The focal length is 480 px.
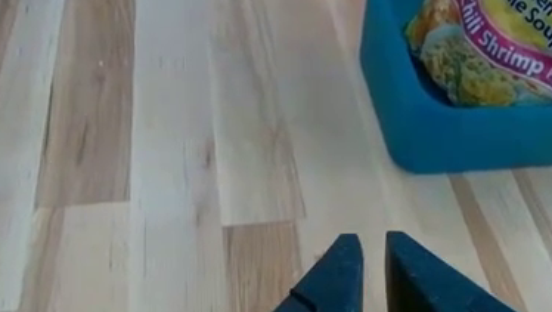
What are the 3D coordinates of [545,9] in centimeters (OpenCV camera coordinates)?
(14.0, -7.6, 23.5)

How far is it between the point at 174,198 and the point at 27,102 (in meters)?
0.10

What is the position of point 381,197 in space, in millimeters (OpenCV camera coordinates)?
(60, 23, 265)

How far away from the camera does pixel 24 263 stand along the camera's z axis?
0.23 m

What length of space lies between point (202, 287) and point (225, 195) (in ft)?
0.17

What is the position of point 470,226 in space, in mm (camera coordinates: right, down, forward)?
(110, 40, 258)

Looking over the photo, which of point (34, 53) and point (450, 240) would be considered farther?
point (34, 53)

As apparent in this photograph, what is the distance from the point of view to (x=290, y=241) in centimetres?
24.4

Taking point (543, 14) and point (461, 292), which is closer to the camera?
point (461, 292)

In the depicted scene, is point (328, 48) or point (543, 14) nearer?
point (543, 14)

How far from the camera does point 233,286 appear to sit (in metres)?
0.23

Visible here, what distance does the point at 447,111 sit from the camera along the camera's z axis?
0.747 feet

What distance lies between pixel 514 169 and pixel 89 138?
0.25m

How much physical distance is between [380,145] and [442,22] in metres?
0.09

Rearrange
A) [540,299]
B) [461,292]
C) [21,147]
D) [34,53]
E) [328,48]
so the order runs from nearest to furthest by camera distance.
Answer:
1. [461,292]
2. [540,299]
3. [21,147]
4. [34,53]
5. [328,48]

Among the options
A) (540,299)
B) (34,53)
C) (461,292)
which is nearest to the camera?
(461,292)

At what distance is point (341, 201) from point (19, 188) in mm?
162

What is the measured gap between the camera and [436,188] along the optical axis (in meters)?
0.27

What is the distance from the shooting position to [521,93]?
25.2 centimetres

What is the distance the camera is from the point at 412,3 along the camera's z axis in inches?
12.35

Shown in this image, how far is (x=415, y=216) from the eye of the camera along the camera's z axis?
0.26 metres

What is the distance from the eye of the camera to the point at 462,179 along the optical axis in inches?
10.87

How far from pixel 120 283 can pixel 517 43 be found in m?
0.24
